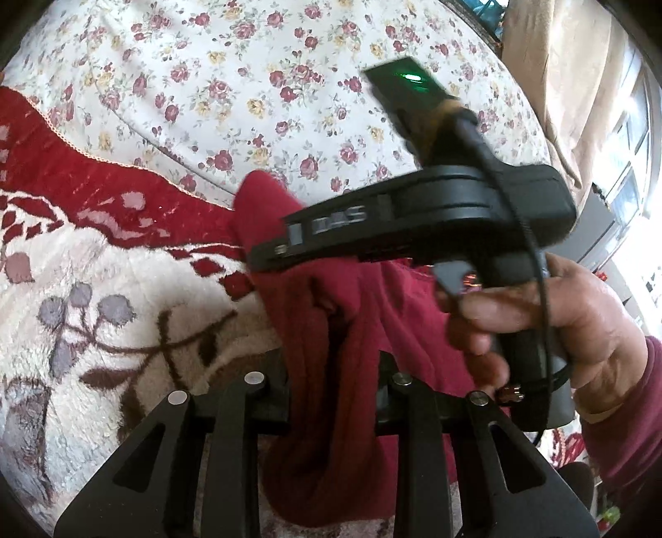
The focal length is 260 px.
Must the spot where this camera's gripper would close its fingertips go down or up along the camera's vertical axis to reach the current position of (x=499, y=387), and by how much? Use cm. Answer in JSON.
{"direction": "down", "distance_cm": 2.0}

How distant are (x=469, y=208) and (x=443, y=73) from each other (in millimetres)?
453

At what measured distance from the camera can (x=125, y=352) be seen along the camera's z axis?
4.19 inches

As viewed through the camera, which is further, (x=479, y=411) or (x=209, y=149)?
(x=209, y=149)

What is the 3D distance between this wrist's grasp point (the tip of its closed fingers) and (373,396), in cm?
5.7

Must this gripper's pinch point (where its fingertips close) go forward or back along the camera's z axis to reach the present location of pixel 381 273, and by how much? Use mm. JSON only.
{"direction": "forward", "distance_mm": 123}

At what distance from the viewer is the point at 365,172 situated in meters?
0.339

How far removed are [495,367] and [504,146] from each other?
59.0cm

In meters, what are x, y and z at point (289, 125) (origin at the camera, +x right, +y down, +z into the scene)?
(-0.047, -0.184, 0.281)

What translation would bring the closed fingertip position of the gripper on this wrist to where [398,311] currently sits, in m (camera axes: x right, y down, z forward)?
(0.068, 0.003, 0.106)

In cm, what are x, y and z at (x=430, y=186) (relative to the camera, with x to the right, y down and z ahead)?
(3.0, -2.5, 6.7)

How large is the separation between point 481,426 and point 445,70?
51.0cm

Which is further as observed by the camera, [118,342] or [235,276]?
[235,276]

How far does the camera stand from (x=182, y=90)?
214 mm

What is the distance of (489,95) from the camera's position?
35.9cm

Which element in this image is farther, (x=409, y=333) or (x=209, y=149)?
(x=209, y=149)

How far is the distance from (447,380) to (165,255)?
272 mm

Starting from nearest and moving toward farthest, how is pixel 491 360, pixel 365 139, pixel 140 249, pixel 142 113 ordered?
pixel 491 360 < pixel 140 249 < pixel 142 113 < pixel 365 139

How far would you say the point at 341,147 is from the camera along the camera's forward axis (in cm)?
31.6

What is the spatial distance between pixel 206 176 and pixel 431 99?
0.894ft

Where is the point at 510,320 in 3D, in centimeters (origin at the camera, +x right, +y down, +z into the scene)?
(7.8, 2.1, 8.7)

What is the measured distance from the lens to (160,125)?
0.219 metres

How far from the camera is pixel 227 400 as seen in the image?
0.067 m

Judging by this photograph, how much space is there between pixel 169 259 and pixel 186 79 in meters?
0.237

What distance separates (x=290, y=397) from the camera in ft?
0.253

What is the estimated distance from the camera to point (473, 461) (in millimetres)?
47

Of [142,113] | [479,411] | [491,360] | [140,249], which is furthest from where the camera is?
[142,113]
